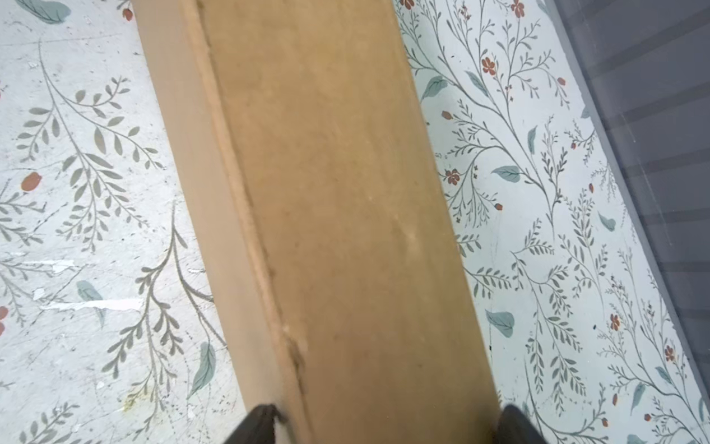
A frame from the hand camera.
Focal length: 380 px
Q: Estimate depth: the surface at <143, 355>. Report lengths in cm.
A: 21.2 centimeters
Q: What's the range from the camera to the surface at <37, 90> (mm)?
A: 206 millimeters
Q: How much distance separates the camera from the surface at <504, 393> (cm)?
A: 29.5 centimeters
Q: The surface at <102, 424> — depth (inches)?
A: 8.0 inches
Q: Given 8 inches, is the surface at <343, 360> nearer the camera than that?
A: Yes
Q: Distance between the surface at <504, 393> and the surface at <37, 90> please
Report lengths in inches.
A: 13.8 inches
